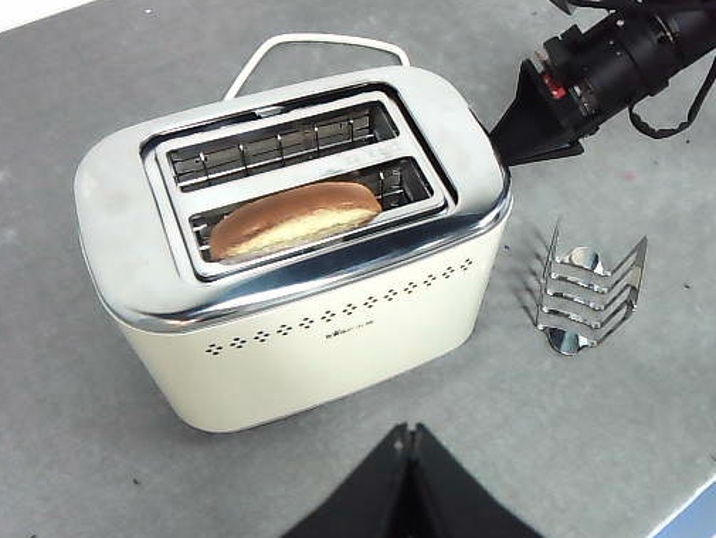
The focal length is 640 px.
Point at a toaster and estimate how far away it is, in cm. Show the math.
Location: (251, 341)
Endpoints: (104, 306), (506, 171)
Size in the image = sqrt((506 - 104)**2 + (306 - 171)**2) = 424 px
Real size ~ 24.0 cm
Distance = focal length * real size / size in the image = 640 * 24.0 / 424 = 36.2 cm
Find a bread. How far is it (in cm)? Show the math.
Location: (302, 215)
Endpoints: (210, 241), (373, 194)
Size in the image = sqrt((373 - 210)**2 + (241 - 194)**2) = 170 px
Real size ~ 9.4 cm
Distance = focal length * real size / size in the image = 640 * 9.4 / 170 = 35.4 cm
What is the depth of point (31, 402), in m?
0.490
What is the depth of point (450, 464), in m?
0.111
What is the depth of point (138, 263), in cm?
34.4
